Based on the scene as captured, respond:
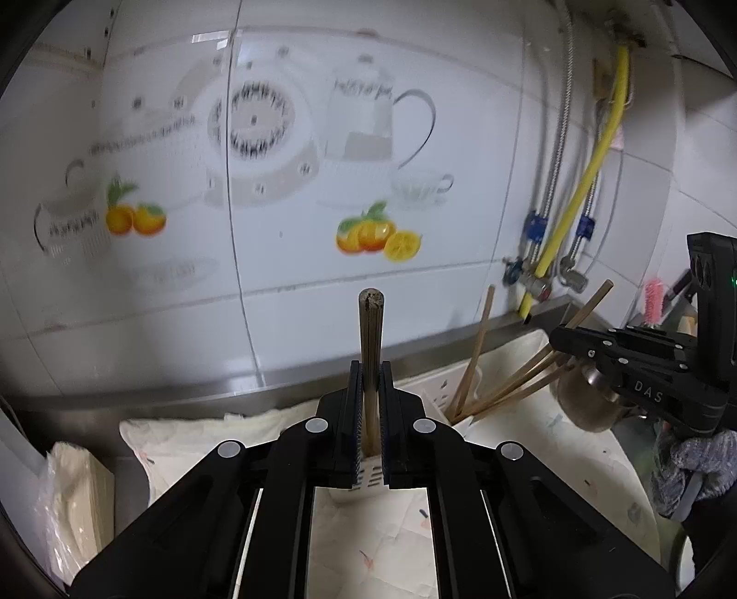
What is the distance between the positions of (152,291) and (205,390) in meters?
0.132

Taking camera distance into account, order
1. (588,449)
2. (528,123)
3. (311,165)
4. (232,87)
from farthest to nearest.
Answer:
(588,449) > (528,123) > (311,165) > (232,87)

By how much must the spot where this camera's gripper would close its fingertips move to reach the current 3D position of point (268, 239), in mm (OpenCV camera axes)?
(-93, -87, 112)

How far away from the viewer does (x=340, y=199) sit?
25.1cm

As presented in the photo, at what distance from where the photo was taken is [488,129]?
0.266m

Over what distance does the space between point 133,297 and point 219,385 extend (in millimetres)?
143

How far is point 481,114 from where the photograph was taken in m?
0.253

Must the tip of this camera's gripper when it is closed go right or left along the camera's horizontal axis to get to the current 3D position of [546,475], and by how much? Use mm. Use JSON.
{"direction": "right", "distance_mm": 43}

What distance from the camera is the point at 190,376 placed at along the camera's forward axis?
27.7 centimetres

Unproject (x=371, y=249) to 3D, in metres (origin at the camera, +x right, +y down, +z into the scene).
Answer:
(0.000, -0.051, 0.293)

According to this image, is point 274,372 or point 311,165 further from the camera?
point 274,372

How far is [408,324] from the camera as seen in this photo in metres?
0.374

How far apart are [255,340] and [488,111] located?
14.57 inches

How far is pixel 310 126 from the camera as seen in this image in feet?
0.668

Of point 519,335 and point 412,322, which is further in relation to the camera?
point 519,335

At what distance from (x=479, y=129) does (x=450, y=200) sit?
9.3 cm

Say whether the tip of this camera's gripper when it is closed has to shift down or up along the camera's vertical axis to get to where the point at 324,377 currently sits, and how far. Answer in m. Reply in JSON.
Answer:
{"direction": "down", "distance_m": 0.059}

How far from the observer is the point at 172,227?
0.196 meters

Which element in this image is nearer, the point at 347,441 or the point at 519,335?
the point at 347,441

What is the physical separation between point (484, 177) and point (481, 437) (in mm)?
365

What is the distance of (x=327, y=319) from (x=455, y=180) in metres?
0.213

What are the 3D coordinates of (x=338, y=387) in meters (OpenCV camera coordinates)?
(-0.041, 0.111, 0.337)

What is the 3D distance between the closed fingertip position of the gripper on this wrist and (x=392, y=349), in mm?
247

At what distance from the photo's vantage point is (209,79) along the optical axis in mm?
145

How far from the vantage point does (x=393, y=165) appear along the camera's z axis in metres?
0.252

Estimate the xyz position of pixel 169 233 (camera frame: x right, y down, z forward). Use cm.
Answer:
(-17.6, -5.6, 19.8)

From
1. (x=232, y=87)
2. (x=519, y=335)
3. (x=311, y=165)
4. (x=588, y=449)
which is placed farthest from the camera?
(x=519, y=335)
